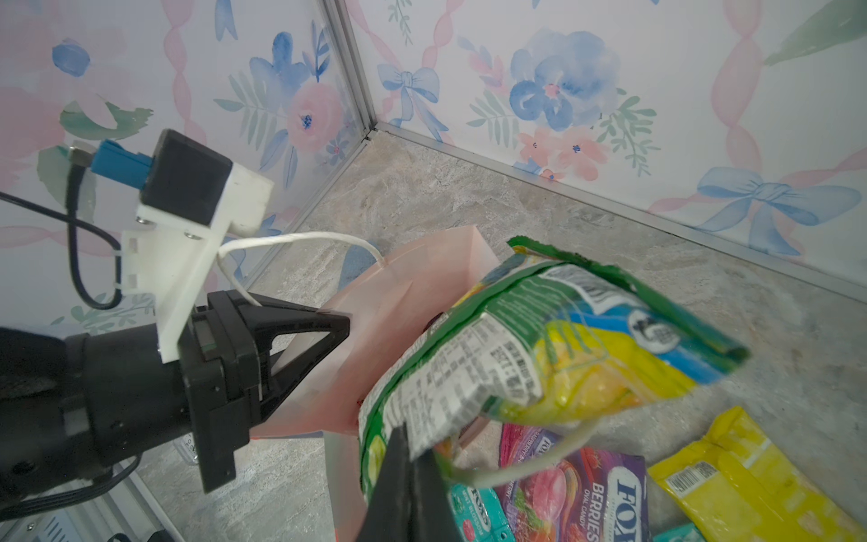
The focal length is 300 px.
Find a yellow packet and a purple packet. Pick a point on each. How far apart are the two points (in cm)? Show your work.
Yellow packet: pixel (742, 492), depth: about 31.1 cm
Purple packet: pixel (582, 501), depth: about 33.0 cm
Gap across the image: about 15.4 cm
Depth gap = 33.0 - 31.1 = 1.9 cm
Total distance = sqrt(gap across the image^2 + depth gap^2) = sqrt(15.4^2 + 1.9^2) = 15.5 cm
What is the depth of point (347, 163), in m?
0.675
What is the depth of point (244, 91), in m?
0.481
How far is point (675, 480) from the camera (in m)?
0.333
